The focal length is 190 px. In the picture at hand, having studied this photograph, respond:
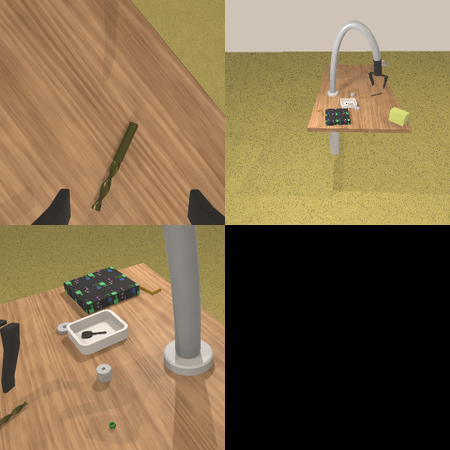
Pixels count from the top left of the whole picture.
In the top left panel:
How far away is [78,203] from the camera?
21.6 centimetres

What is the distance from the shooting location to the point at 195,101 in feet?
0.72

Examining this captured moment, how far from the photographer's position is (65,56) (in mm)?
225

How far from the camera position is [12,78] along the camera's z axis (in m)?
0.23

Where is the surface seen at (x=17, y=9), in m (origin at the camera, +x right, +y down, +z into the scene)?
(-0.112, -0.122, 0.229)

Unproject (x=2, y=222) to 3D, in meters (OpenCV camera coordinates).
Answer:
(-0.121, 0.122, 0.215)

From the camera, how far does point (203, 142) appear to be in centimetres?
21.8

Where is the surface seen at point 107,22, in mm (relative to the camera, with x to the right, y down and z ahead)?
(-6, -108, 227)

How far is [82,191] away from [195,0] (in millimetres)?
1032

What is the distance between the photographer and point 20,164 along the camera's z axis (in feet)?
0.72

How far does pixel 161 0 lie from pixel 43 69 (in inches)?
35.39

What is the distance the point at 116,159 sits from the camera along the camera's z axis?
20.8cm

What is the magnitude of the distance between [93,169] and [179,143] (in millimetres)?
104

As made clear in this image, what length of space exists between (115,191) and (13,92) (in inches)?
6.38

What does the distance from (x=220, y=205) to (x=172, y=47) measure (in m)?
0.81

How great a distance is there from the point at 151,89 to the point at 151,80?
10 mm

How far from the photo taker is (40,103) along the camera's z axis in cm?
22.3

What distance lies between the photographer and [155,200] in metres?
0.21
